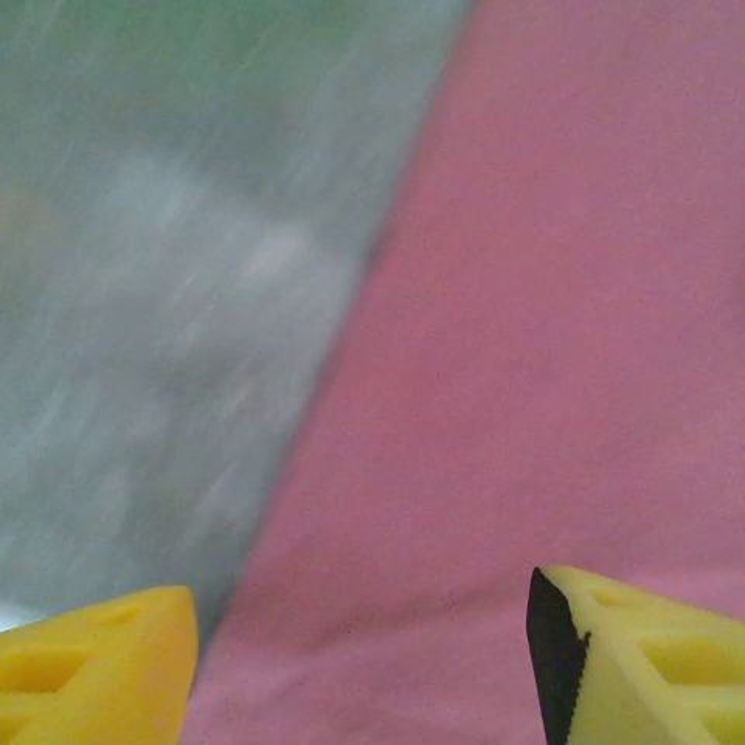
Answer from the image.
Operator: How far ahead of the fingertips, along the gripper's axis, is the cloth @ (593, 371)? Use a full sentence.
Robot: The along-axis distance from the fingertips to the cloth @ (593, 371) works out to 11.6 cm.
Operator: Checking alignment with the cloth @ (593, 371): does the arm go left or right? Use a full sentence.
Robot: To reach the cloth @ (593, 371), the hand has to go right.
